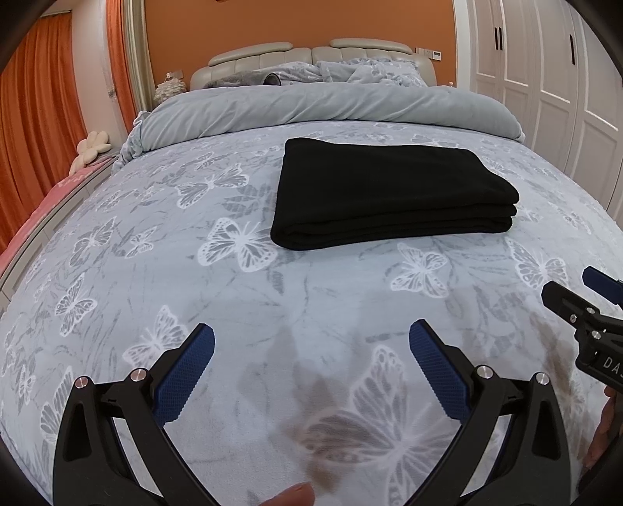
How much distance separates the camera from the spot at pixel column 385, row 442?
0.110 metres
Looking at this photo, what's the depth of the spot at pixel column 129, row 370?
0.150 metres
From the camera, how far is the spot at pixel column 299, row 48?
1.276 metres
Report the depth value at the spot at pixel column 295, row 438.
0.119 metres
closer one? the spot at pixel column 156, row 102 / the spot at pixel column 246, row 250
the spot at pixel column 246, row 250
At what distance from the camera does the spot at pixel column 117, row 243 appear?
0.300 metres
